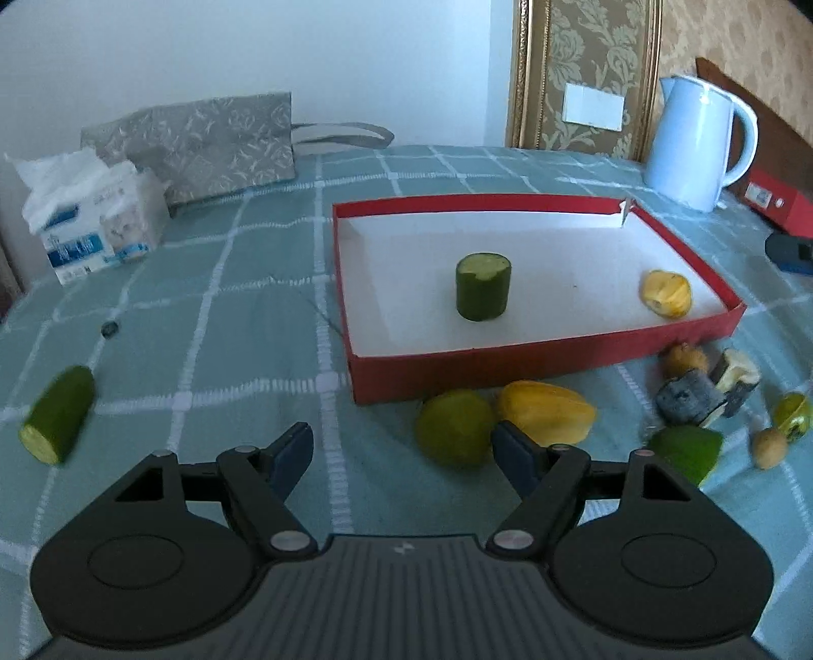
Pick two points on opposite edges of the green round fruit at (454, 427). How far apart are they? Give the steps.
Real size ~ 3.7 cm
Opposite edges: (447, 469), (461, 389)
Size in the image = sqrt((461 - 447)**2 + (469 - 389)**2) = 81 px
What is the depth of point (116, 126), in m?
0.316
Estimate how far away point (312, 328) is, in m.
0.239
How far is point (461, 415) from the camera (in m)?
0.158
